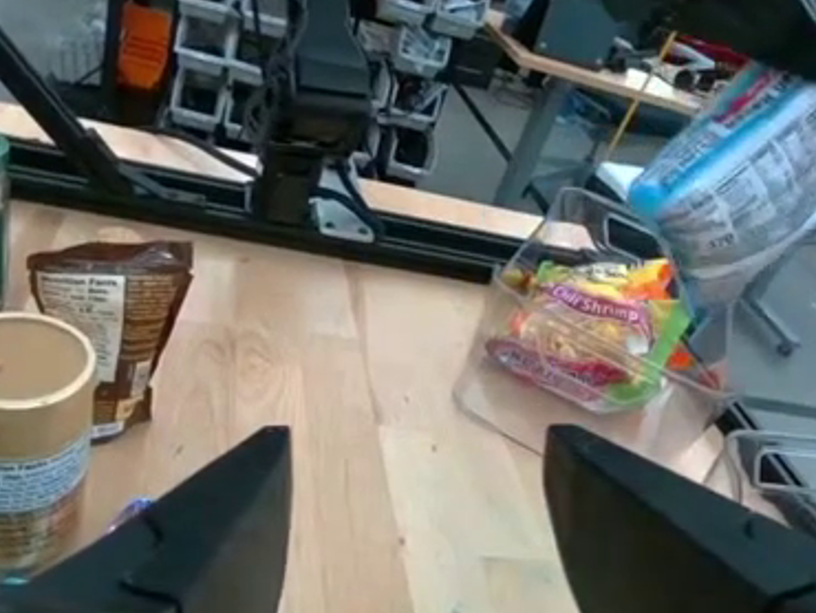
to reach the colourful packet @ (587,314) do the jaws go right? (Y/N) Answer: Y
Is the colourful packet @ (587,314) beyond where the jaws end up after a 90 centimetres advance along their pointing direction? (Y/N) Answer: N
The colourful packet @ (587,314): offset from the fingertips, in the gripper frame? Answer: right by 14.8 centimetres, then down by 9.8 centimetres, then forward by 35.0 centimetres
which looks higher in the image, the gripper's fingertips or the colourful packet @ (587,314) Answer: the colourful packet @ (587,314)
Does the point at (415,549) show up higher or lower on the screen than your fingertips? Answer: lower
